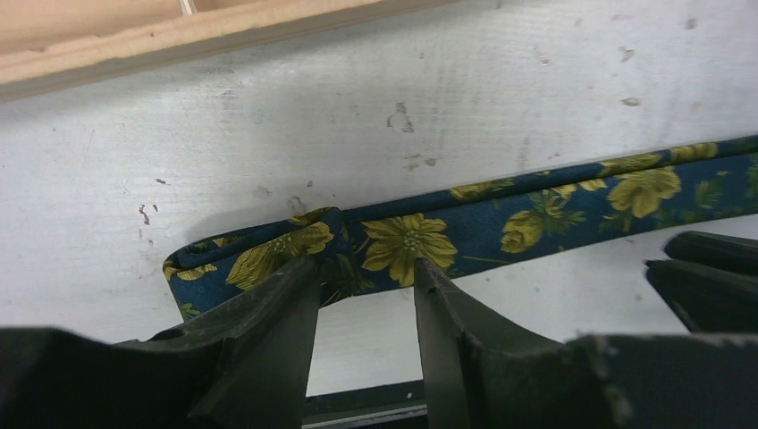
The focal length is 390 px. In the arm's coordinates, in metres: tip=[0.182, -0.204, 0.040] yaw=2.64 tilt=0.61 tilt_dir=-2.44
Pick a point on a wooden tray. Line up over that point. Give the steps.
Wooden tray: at (74, 42)
Going straight down, the gripper lands at: (354, 245)
Error right in the picture ≈ -0.075 m
Error up in the picture ≈ 0.074 m
Picture right, in the arm's axes = (cos(yaw), sin(yaw)) = (cos(2.64), sin(2.64)) = (-0.877, 0.481)
Picture up, in the arm's axes = (-sin(yaw), cos(yaw)) = (-0.481, -0.877)
Move = error right · picture right + error up · picture up = -0.075 · (-0.877, 0.481) + 0.074 · (-0.481, -0.877) = (0.030, -0.101) m
Target = tip + move = (0.182, -0.204) + (0.030, -0.101) = (0.212, -0.305) m
Distance to move = √(0.030² + (-0.101)²) = 0.105 m
Lined up before moving (within 0.02 m)? 0.105 ≥ 0.02, so no
